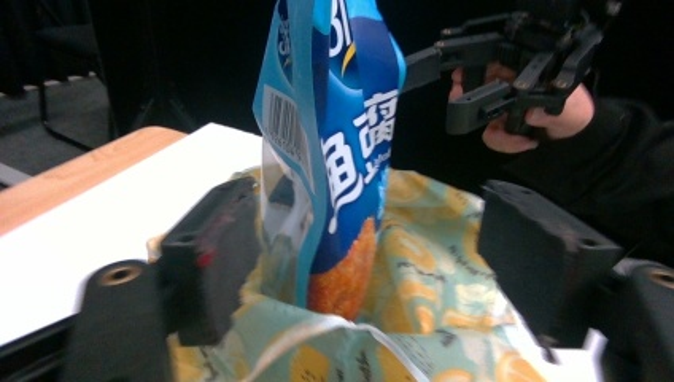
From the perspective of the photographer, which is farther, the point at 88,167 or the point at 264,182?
the point at 88,167

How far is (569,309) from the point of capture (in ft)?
0.236

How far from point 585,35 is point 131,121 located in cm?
146.1

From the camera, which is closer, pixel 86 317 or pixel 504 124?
pixel 86 317

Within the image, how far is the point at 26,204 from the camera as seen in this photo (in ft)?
1.090

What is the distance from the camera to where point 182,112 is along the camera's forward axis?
4.489 ft

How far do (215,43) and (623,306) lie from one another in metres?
1.319

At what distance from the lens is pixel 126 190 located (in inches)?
13.53

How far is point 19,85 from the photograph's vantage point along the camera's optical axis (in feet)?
5.804

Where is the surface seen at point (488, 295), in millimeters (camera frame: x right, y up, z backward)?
(115, -79, -261)

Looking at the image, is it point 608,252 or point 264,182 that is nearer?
point 608,252

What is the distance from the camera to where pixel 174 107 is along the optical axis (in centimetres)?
134.1

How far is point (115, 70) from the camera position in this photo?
1.190 metres

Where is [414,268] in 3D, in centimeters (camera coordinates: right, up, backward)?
(5.1, -5.1, -23.0)

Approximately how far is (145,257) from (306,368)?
20.2 cm

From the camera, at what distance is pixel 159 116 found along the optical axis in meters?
1.334

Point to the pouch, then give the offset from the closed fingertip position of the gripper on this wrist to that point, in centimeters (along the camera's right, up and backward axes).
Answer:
(334, 152), offset (-1.1, 2.5, -4.0)

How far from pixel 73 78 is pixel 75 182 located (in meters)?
2.198
